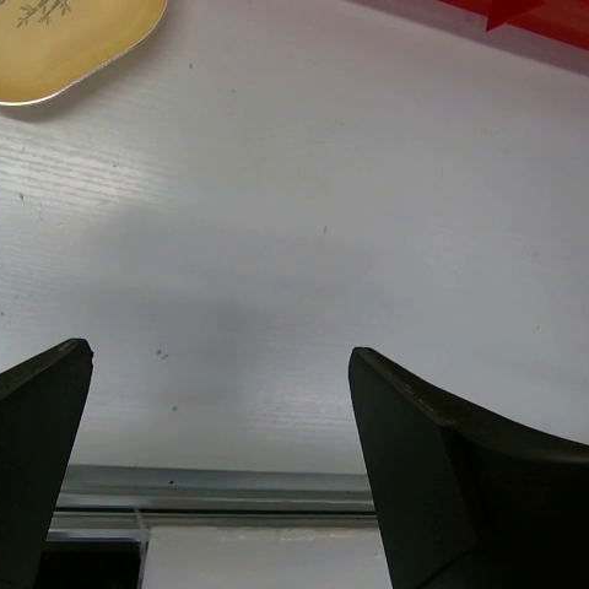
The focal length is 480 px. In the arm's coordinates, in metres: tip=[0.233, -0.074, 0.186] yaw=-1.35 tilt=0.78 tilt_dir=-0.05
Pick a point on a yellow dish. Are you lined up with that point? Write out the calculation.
Yellow dish: pixel (9, 52)
Spot straight below the gripper: (161, 287)
Offset right in the image: about -0.086 m
Offset up in the image: about 0.139 m
Image right, in the arm's axes = (cos(yaw), sin(yaw)) = (cos(-1.35), sin(-1.35)) = (0.219, -0.976)
Image up, in the arm's axes = (-sin(yaw), cos(yaw)) = (0.976, 0.219)
Move = offset right * image right + offset up * image up = -0.086 * (0.219, -0.976) + 0.139 * (0.976, 0.219) = (0.117, 0.114) m
Target = tip + move = (0.233, -0.074) + (0.117, 0.114) = (0.350, 0.040) m
Distance to move = sqrt(0.117^2 + 0.114^2) = 0.163 m
Lined up (within 0.02 m)? 0.163 >= 0.02, so no
